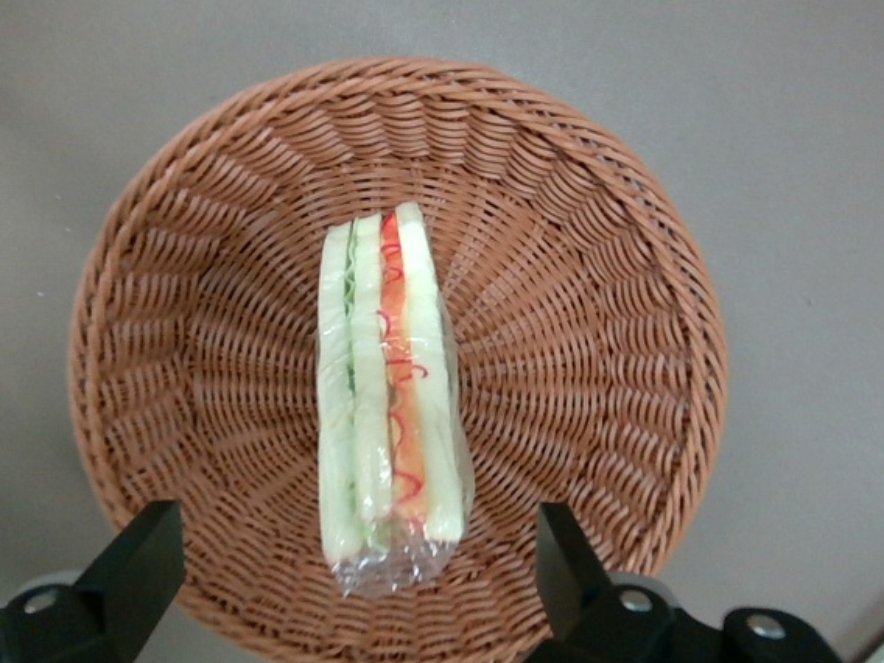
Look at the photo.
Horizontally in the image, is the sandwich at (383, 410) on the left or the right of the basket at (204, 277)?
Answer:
Right.
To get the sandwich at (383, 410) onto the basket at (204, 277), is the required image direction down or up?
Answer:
Up.
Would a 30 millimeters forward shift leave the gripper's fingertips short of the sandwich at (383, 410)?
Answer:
Yes.
